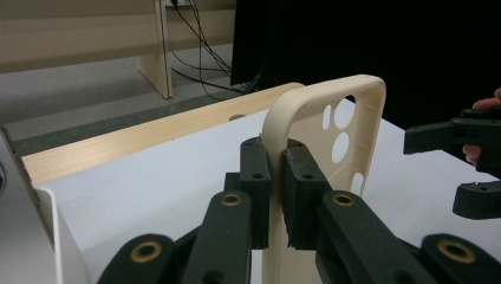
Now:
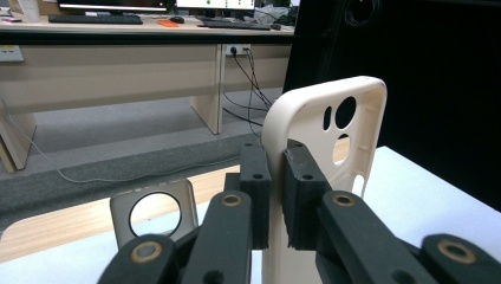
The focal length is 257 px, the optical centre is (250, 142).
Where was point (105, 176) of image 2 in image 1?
hidden
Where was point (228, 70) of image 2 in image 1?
[171, 24]
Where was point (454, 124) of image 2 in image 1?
[401, 68]
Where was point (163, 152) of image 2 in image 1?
[108, 121]
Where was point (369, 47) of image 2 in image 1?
out of view
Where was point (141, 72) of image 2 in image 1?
[63, 29]
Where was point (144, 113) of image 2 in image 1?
[84, 80]
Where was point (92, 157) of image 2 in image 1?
[22, 134]
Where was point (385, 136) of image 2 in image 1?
hidden
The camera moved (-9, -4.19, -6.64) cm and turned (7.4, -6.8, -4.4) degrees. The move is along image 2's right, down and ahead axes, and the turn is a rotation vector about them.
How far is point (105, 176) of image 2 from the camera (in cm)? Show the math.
In image 1: hidden, so can't triangulate
Estimated depth ≈ 146.3 cm
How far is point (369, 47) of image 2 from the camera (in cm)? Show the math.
In image 1: out of view, so can't triangulate
Estimated depth ≈ 124.0 cm
